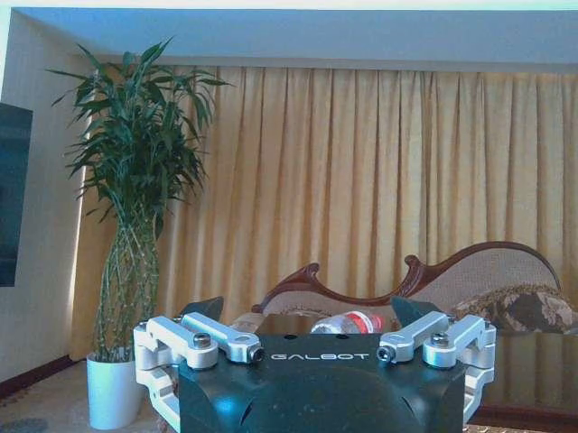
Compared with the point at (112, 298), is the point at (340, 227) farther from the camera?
Yes.
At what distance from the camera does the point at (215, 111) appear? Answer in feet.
Approximately 8.8 ft.
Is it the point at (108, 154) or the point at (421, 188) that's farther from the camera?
The point at (421, 188).
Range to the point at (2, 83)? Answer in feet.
Approximately 6.6 ft.
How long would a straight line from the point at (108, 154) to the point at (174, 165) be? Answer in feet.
Approximately 1.1 ft.
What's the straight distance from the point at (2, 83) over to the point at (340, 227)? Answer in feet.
Approximately 7.4 ft.
